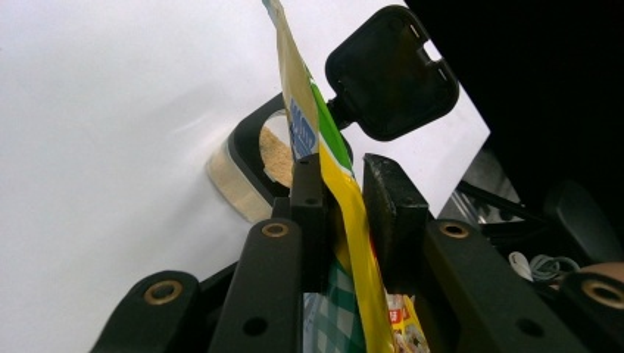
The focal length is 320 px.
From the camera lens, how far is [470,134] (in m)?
0.454

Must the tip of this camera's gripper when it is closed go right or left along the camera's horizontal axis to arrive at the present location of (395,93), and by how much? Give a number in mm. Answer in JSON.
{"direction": "right", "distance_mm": 43}

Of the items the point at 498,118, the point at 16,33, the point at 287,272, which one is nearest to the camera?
the point at 287,272

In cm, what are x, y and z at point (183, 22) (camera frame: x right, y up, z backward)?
(-11.2, 13.4, -27.6)

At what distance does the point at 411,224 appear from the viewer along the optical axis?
8.0 centimetres

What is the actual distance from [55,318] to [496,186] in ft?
5.642

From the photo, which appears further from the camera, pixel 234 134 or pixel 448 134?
pixel 448 134

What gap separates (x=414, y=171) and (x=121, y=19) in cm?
32.7

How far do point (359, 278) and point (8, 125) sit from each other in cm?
24.7

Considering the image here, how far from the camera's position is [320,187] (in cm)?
9.2

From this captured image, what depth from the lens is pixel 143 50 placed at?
25.5 cm

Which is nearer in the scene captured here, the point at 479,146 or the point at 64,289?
the point at 64,289

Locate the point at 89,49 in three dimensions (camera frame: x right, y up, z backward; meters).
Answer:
(-0.166, 0.095, -0.235)

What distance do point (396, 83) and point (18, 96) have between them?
0.810ft

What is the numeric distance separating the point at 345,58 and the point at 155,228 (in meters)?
0.182

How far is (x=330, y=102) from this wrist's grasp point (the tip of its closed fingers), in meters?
0.135

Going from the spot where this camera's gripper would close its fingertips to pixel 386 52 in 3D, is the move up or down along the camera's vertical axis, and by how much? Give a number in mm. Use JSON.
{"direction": "up", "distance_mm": 77}

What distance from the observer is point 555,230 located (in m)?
0.358

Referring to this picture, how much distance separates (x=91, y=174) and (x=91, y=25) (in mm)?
115

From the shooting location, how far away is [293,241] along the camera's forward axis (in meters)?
0.070

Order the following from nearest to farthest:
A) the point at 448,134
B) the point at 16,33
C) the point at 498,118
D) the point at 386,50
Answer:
the point at 386,50 < the point at 16,33 < the point at 448,134 < the point at 498,118

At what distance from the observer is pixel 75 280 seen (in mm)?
206

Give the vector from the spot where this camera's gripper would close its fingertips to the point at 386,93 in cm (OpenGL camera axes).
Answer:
(3.8, 5.6, -9.6)

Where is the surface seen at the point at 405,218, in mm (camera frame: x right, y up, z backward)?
(23, -10, -79)

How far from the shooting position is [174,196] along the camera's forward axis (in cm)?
24.5

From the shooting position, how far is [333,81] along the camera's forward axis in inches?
8.80
